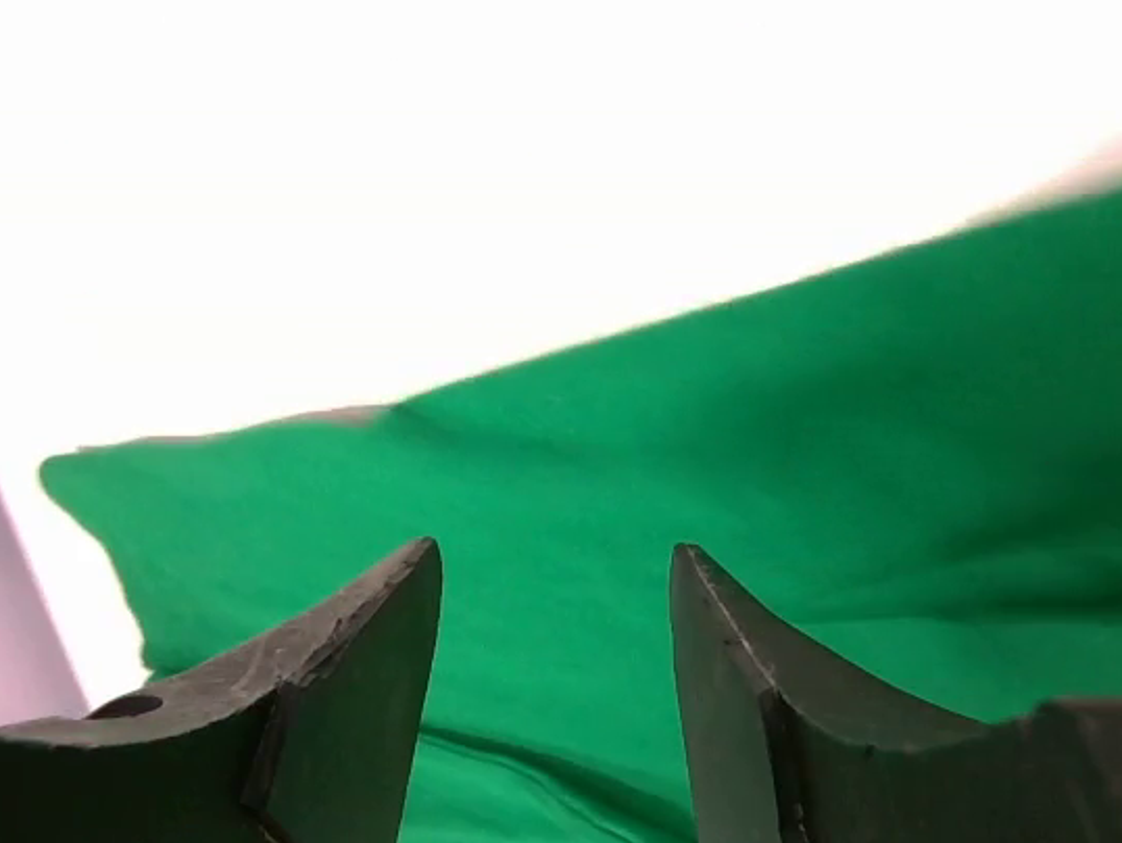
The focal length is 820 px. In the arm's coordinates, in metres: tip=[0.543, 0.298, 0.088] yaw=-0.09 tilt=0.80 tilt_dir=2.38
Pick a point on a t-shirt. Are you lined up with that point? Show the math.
T-shirt: at (733, 485)
Where the gripper would land if lowered vertically: (701, 470)
Gap right in the picture ≈ 0.007 m
Gap up in the picture ≈ -0.001 m
Picture right, in the arm's axes = (cos(yaw), sin(yaw)) = (cos(-0.09), sin(-0.09)) = (0.996, -0.090)
Picture up, in the arm's axes = (-sin(yaw), cos(yaw)) = (0.090, 0.996)
Move = gap right × picture right + gap up × picture up = 0.007 × (0.996, -0.090) + (-0.001) × (0.090, 0.996) = (0.007, -0.002) m
Target = tip + move = (0.543, 0.298) + (0.007, -0.002) = (0.550, 0.296) m
Length of the move = √(0.007² + (-0.002)²) = 0.007 m
Lined up (within 0.02 m)? 0.007 < 0.02, so yes
